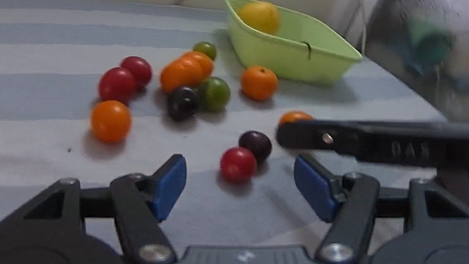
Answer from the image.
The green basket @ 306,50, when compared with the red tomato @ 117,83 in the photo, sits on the right.
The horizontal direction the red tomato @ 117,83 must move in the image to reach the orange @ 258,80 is right.
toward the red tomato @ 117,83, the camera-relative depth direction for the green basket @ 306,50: closer
